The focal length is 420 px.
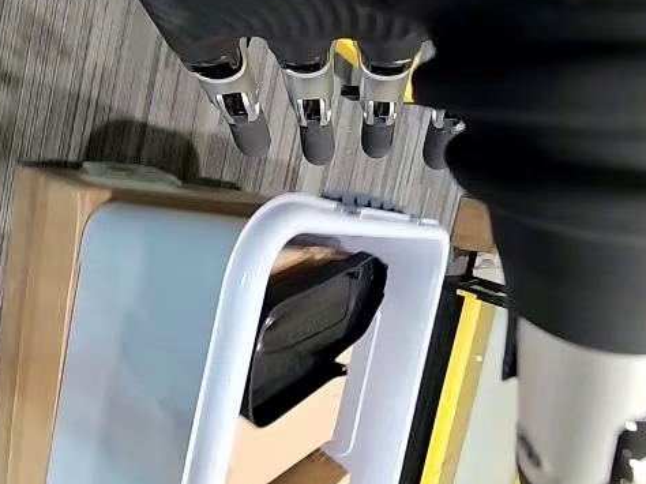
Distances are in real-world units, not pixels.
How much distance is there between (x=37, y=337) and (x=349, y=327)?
11.90 inches

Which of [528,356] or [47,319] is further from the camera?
[47,319]

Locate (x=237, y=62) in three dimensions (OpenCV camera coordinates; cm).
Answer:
(-2.6, -5.5, 13.2)

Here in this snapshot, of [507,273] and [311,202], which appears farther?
[311,202]

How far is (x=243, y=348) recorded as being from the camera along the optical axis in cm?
23.8

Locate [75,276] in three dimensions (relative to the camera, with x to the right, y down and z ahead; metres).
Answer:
(-0.208, 0.029, 0.370)

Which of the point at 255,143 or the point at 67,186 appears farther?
the point at 67,186

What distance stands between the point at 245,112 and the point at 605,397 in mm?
140

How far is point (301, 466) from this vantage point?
1.693 feet

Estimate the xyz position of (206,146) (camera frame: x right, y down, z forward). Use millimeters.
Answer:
(-165, -136, 617)

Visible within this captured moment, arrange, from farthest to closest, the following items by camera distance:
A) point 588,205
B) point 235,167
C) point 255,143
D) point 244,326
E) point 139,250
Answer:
point 235,167 → point 139,250 → point 244,326 → point 255,143 → point 588,205

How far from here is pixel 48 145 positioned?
18.44 inches

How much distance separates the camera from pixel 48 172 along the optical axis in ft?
1.383

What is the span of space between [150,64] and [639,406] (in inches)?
22.98

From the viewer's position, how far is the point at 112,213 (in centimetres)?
34.7

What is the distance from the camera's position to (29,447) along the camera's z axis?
0.415 meters

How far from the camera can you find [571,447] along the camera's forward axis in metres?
0.064

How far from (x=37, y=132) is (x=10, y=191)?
0.066 metres

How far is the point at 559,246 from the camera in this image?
0.055 m

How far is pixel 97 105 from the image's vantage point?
1.625 ft

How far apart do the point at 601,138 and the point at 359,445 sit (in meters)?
0.562

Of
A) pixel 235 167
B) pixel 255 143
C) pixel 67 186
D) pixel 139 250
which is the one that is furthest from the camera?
pixel 235 167

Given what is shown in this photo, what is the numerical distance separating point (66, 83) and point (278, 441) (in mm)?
441
